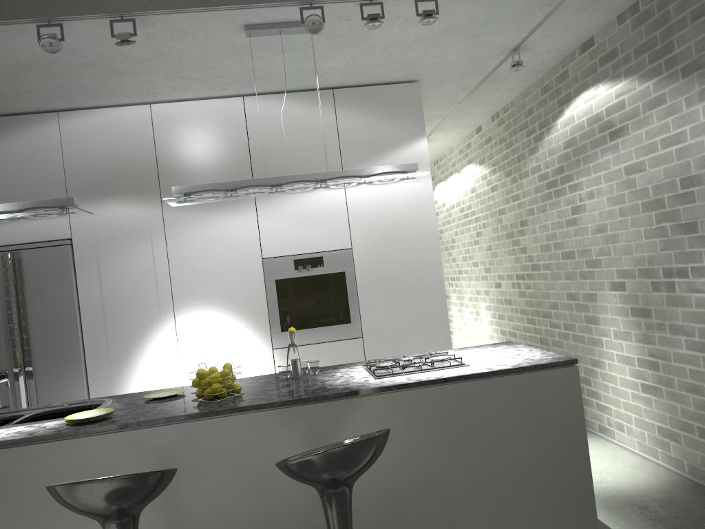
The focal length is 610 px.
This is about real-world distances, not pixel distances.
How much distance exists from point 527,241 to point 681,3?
277cm

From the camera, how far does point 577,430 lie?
296cm

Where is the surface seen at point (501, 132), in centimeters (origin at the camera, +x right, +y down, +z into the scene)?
(151, -134, 619)

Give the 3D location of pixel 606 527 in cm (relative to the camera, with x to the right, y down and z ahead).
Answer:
(137, 142, 328)

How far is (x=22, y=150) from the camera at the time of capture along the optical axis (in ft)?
14.8

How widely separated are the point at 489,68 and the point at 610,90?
3.27 feet

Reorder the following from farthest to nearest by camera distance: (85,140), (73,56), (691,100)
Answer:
(85,140) → (73,56) → (691,100)

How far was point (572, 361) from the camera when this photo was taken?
296 centimetres

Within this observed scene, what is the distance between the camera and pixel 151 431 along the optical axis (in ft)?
8.95

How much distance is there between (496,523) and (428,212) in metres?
2.55

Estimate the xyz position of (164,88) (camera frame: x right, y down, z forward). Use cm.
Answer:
(-135, -126, 438)

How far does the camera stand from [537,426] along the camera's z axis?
116 inches

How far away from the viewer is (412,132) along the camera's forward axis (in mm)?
4857

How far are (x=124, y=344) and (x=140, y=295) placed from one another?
14.8 inches

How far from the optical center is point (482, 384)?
2.91 m

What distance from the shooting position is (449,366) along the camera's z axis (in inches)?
123

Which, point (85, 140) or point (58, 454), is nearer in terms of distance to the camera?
point (58, 454)

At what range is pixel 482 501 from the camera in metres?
2.89

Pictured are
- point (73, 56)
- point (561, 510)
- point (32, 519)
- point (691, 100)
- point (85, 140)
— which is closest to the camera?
point (32, 519)

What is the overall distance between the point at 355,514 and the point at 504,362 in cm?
104

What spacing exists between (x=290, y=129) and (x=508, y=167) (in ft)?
8.08

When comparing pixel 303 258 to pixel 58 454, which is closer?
pixel 58 454

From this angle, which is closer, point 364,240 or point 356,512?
point 356,512
